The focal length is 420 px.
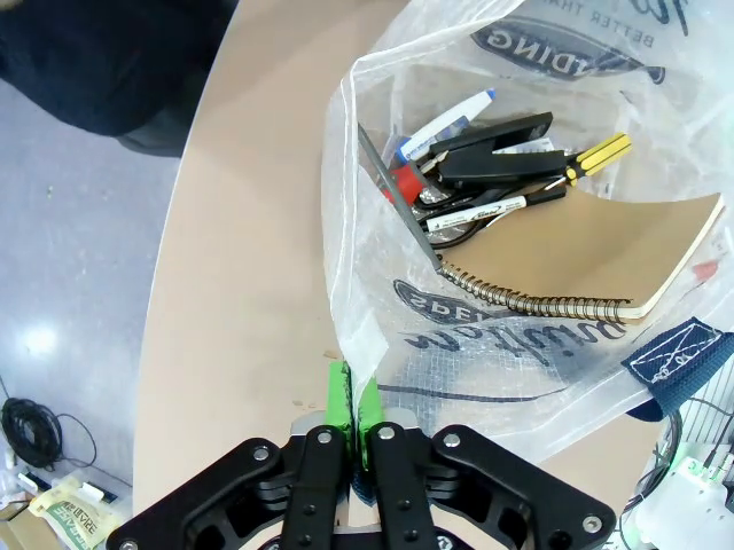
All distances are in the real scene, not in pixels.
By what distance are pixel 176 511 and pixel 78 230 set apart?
5.233 feet

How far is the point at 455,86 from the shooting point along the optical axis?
32.5 centimetres

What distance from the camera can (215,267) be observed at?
38.0cm

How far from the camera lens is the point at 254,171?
0.371 metres

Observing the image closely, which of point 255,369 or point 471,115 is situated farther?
point 255,369

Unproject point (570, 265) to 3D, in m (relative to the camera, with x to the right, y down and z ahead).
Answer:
(0.140, -0.011, 0.261)

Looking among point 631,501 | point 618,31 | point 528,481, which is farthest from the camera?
point 631,501

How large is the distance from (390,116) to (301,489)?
31.9 centimetres

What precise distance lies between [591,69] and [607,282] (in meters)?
0.141

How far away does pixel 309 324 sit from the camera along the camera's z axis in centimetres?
38.4

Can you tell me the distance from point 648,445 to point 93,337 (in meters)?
1.640

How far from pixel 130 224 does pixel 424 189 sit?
1.279 m

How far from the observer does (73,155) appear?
1.252 metres

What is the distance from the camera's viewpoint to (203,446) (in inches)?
15.64

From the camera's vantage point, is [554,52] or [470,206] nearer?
[554,52]

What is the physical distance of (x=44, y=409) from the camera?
134.8 cm

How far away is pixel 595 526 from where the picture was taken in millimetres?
65

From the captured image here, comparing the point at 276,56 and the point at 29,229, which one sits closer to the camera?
the point at 276,56

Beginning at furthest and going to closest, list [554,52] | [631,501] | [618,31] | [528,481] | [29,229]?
[29,229] > [631,501] > [554,52] > [618,31] > [528,481]

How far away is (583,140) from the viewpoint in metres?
0.336

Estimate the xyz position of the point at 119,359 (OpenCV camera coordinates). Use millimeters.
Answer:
(-898, 287, 1317)

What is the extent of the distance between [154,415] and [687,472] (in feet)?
2.684

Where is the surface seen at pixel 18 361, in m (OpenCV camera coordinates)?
(-1.512, 0.352, 1.331)
